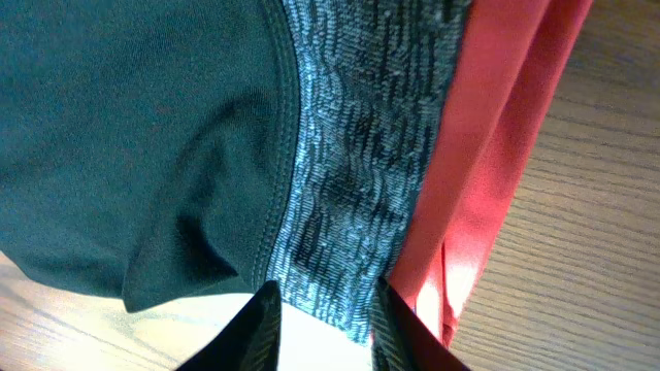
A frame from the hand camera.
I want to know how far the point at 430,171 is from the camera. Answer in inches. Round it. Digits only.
4
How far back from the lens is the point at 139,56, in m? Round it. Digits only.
0.12
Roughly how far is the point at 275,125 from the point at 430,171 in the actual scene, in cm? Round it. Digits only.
5
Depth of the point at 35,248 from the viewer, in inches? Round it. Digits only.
7
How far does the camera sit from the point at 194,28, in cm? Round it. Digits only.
11
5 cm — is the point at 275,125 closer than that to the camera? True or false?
false
